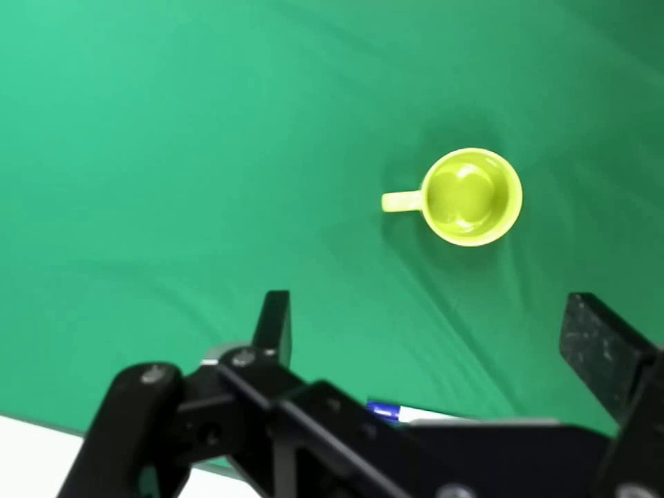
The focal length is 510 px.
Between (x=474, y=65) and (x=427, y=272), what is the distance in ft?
0.719

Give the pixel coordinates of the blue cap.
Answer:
(383,410)

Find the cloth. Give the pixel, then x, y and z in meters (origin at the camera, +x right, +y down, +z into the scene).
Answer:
(194, 138), at (-0.152, -0.122, 0.562)

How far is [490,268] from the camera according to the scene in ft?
1.765

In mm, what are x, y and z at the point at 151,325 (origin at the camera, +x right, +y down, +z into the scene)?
(-208, 88, 587)

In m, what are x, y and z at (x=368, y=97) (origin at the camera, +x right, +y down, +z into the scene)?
(0.038, -0.160, 0.534)

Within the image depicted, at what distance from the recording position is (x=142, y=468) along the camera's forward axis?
84 millimetres

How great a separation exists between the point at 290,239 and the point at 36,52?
0.356m

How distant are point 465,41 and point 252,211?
0.932 ft

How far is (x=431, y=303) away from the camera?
54.8cm

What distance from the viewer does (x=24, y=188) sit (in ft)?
1.941

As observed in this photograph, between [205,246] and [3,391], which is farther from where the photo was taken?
[3,391]

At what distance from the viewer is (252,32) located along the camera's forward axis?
544mm

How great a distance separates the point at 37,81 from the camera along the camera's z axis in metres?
0.577

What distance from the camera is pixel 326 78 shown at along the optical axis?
1.766 ft

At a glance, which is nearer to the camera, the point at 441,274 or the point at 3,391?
the point at 441,274

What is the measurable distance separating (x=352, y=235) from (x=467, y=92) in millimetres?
189

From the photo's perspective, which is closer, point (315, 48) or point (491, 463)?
point (491, 463)

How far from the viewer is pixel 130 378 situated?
106mm
